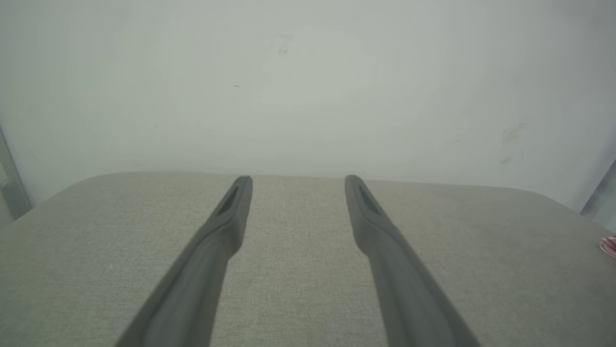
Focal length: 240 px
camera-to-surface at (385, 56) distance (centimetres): 58.2
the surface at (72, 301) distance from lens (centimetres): 21.0
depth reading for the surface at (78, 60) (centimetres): 51.3
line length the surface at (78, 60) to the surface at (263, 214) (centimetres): 57.7
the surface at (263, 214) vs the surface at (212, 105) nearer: surface at (263, 214)
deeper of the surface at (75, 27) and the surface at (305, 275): surface at (75, 27)
